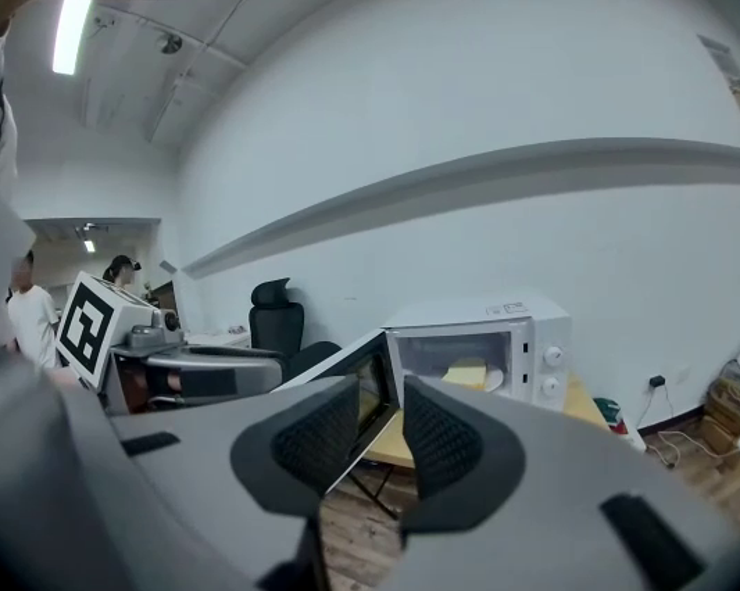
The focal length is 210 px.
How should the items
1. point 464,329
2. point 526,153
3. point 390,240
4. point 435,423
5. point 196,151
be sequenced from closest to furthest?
point 435,423 → point 464,329 → point 526,153 → point 390,240 → point 196,151

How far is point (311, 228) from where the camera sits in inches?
47.53

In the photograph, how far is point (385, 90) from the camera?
699 mm

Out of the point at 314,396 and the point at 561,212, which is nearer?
the point at 314,396

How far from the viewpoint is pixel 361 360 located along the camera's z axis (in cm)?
45.5

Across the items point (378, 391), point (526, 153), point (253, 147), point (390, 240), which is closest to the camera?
point (378, 391)

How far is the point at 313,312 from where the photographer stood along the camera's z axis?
131.2 centimetres

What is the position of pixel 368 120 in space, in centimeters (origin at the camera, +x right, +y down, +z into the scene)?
(-1.3, -79.6, 76.4)

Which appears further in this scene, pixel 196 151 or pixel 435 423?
pixel 196 151

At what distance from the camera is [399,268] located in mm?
998

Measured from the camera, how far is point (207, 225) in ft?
5.212

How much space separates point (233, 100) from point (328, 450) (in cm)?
243.8

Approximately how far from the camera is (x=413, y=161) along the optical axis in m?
0.721

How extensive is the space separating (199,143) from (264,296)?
2.079 meters

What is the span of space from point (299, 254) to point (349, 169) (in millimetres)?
643

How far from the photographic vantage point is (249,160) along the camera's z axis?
1.181 meters

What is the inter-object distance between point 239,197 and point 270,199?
39.4 centimetres

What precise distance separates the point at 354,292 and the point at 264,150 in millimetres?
1100

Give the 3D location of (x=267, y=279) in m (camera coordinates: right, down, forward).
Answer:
(-0.770, -0.110, 1.482)

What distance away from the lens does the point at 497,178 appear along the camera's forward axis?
72.0 cm

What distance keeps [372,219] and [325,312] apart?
61.7 centimetres

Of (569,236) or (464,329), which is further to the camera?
(569,236)

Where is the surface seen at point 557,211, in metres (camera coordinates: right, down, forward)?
(0.771, -0.328, 0.635)
